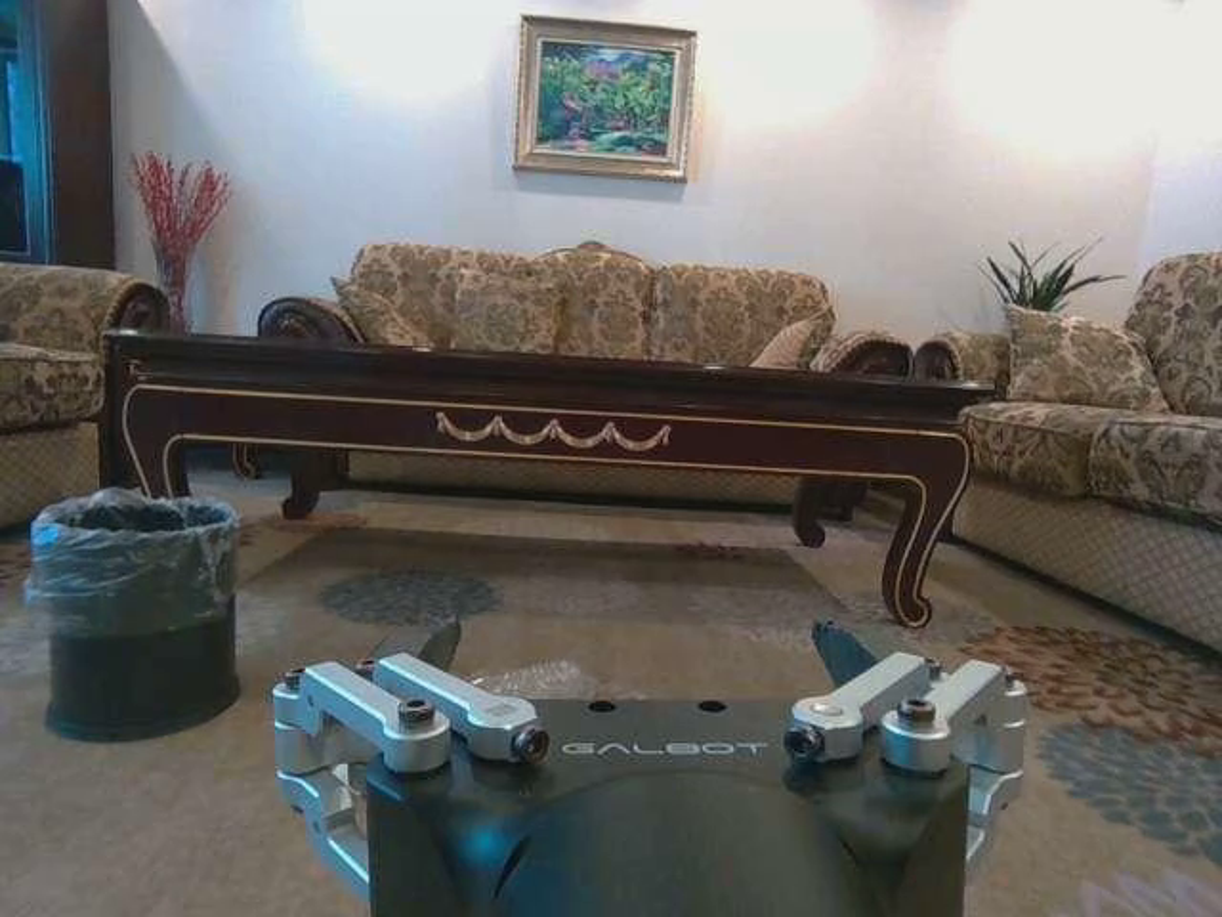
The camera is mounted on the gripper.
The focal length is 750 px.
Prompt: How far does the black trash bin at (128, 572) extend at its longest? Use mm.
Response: 347

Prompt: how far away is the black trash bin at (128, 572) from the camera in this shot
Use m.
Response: 0.902

